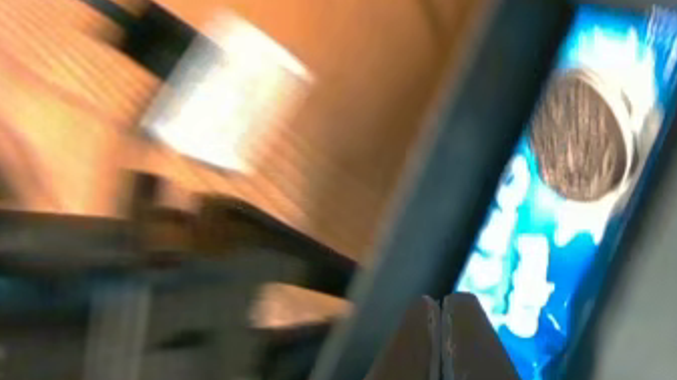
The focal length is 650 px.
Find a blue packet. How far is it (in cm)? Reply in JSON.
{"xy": [573, 175], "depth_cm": 21.2}
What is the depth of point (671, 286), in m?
0.229
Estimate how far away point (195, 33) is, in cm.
18.9
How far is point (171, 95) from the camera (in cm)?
18.6
